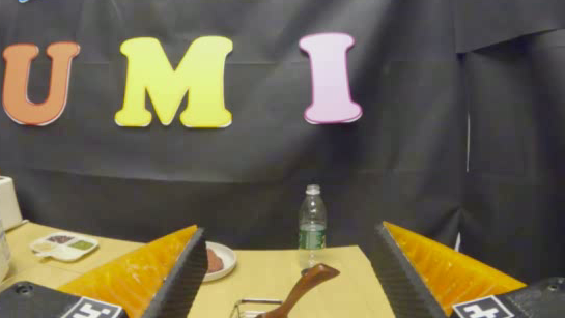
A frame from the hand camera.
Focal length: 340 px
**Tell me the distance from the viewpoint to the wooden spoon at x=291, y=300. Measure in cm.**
42 cm, roughly.

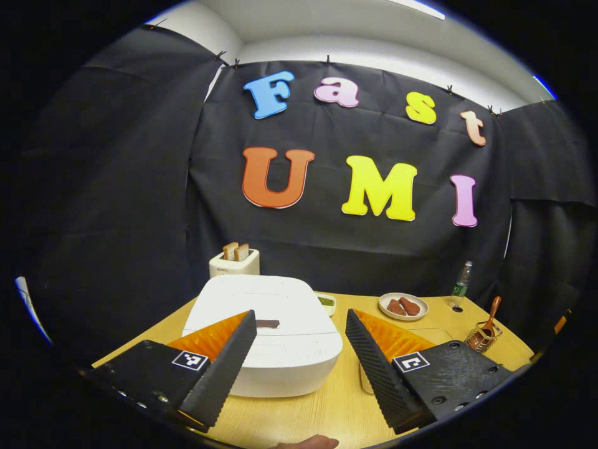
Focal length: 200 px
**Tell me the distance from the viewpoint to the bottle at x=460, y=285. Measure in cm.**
50 cm, roughly.

